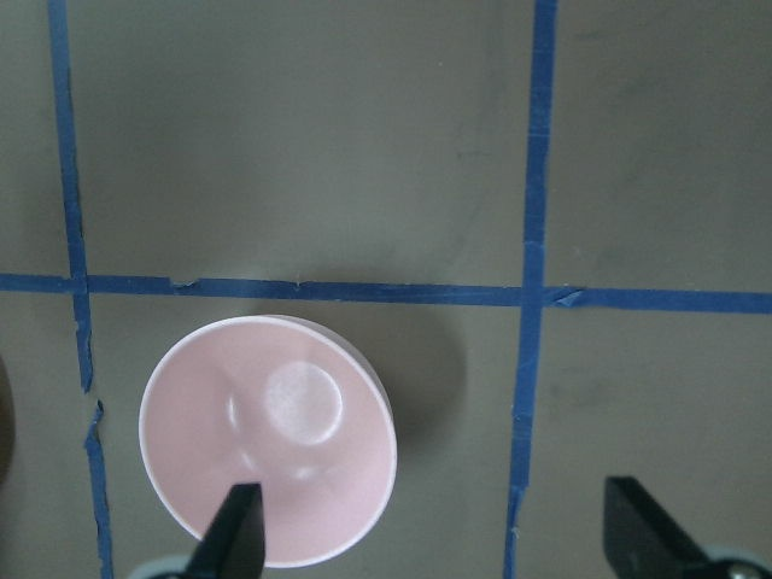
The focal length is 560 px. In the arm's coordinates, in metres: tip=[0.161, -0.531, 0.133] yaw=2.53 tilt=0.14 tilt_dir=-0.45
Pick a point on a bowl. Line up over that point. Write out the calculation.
Bowl: at (268, 440)
Going straight down, the gripper lands at: (448, 373)
Offset right in the picture ≈ -0.095 m
Offset up in the picture ≈ -0.037 m
Picture right, in the arm's axes = (cos(yaw), sin(yaw)) = (cos(2.53), sin(2.53)) = (-0.819, 0.574)
Picture up, in the arm's axes = (-sin(yaw), cos(yaw)) = (-0.574, -0.819)
Move = offset right × picture right + offset up × picture up = -0.095 × (-0.819, 0.574) + (-0.037) × (-0.574, -0.819) = (0.099, -0.024) m
Goal = tip + move = (0.161, -0.531) + (0.099, -0.024) = (0.260, -0.555) m
Length of the move = √(0.099² + (-0.024)²) = 0.102 m
Lined up before the move (within 0.02 m)? 0.102 ≥ 0.02, so no
